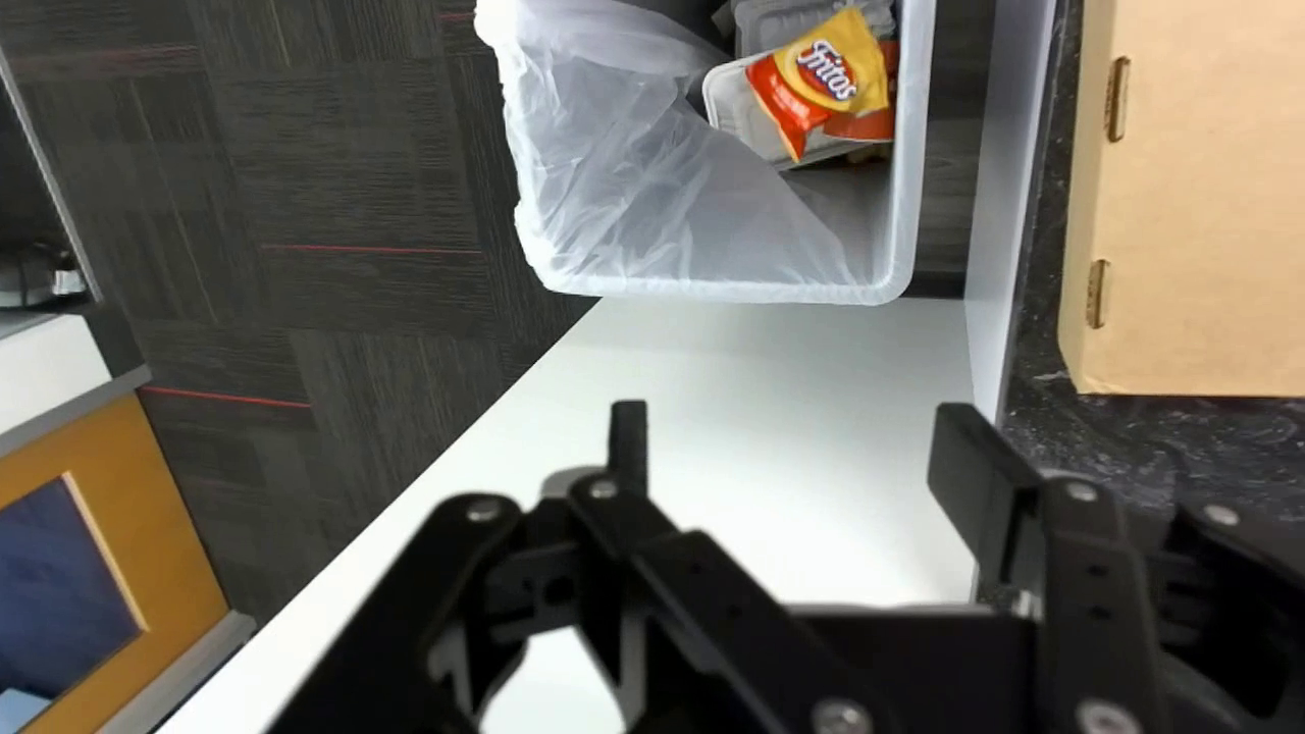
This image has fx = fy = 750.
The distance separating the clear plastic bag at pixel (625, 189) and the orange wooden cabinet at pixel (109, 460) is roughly 241.1 centimetres.
